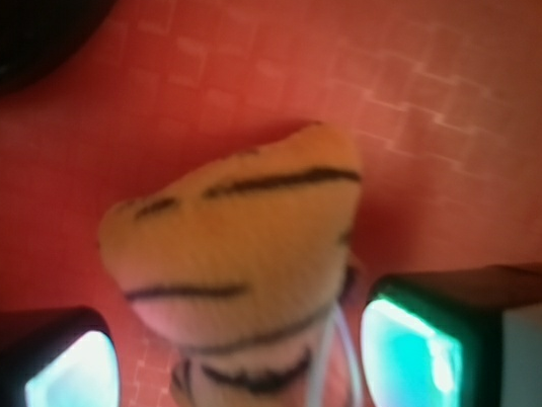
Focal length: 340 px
Would you say the spot at (475,19) sits under 110 mm away from the camera? Reply YES or NO.
YES.
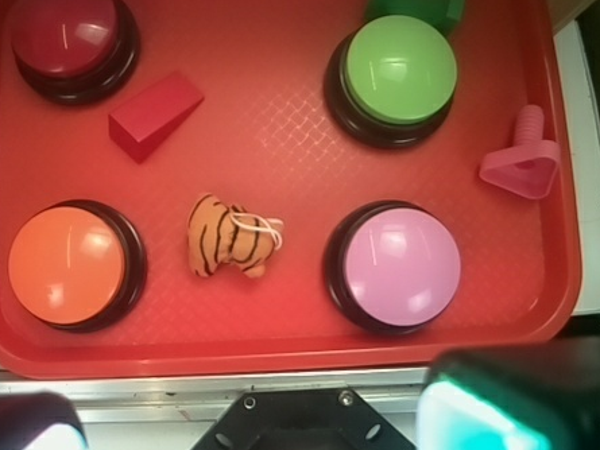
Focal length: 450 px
Would you say the spot at (312,111) sits under 200 mm away from the camera? Reply YES or NO.
NO.
